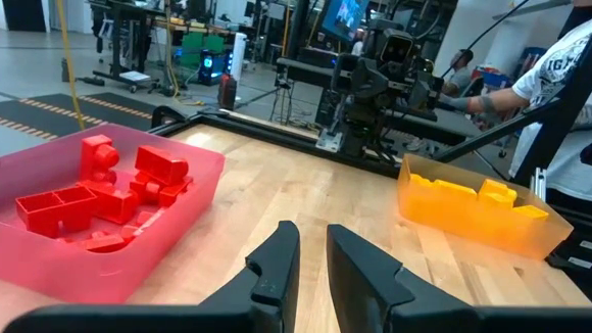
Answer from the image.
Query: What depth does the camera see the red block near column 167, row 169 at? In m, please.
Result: It's about 0.424 meters away.
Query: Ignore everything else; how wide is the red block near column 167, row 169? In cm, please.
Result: I'd estimate 3.9 centimeters.
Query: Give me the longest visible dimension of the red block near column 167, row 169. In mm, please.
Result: I'd say 69 millimeters.
